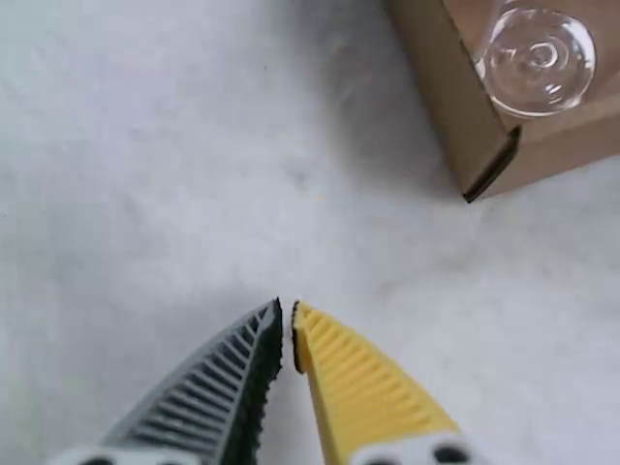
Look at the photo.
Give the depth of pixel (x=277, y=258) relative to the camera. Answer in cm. 16.3
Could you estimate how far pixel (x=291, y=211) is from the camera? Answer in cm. 16.6
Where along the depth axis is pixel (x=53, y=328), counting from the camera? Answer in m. 0.167
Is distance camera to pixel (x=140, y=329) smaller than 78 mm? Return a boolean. false
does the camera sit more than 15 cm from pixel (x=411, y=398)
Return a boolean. false
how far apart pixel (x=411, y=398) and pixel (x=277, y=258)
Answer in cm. 8.2
